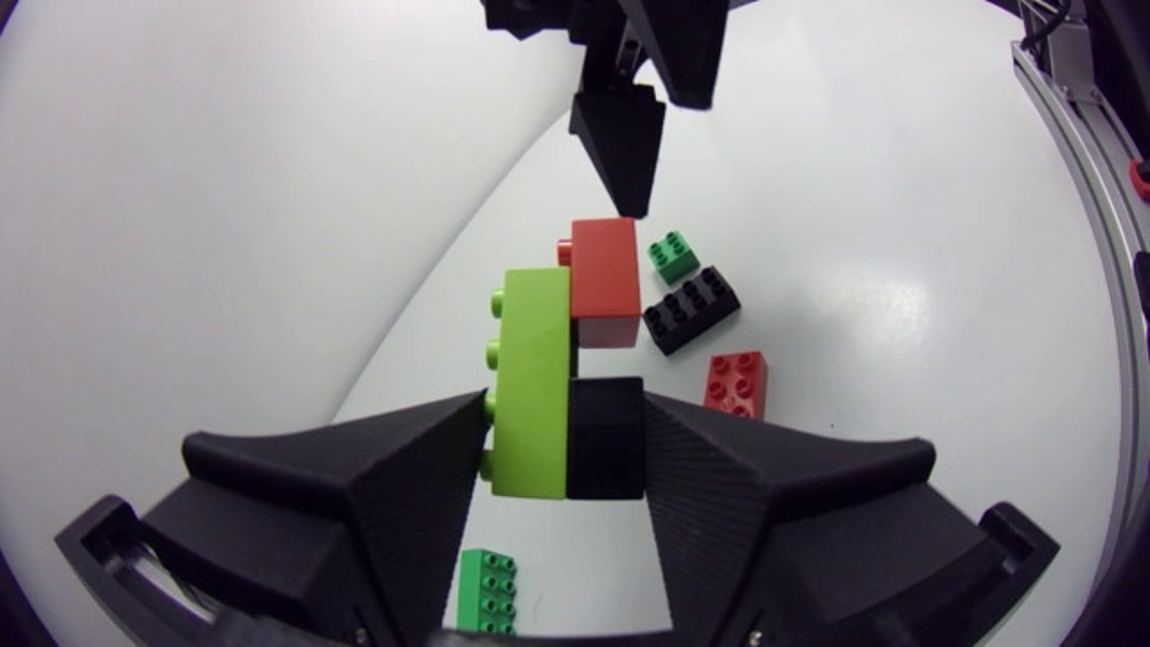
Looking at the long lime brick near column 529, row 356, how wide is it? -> Around 1.9 cm.
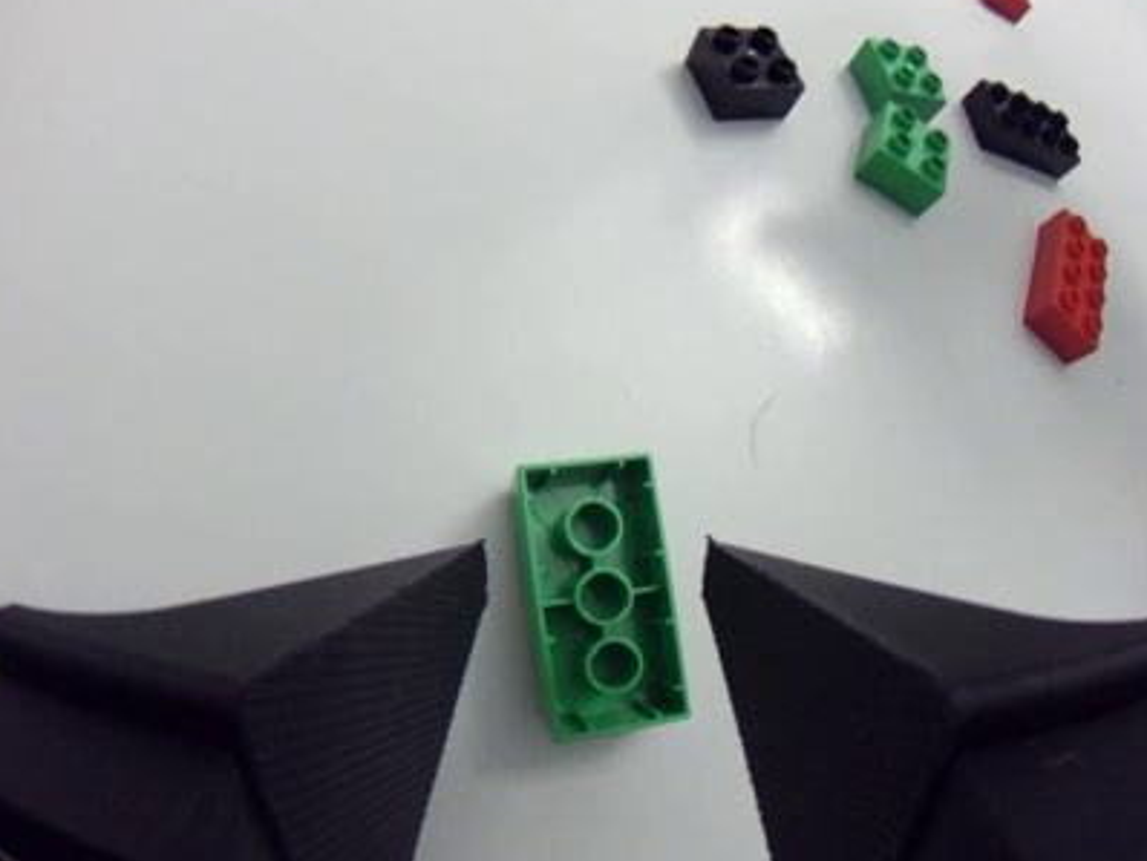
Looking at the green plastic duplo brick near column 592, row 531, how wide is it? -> Around 3.2 cm.
